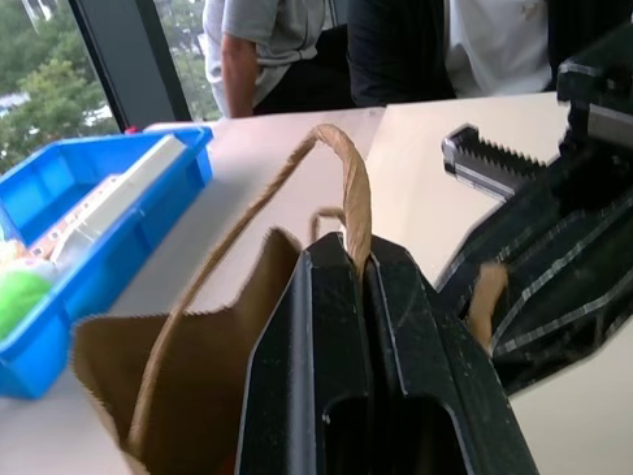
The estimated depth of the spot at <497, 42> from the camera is 856 mm.
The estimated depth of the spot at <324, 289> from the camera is 72 mm.
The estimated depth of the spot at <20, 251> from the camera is 446 mm.
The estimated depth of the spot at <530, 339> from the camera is 89 mm.
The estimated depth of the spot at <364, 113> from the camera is 705 mm.
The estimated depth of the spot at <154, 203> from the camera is 450 mm.
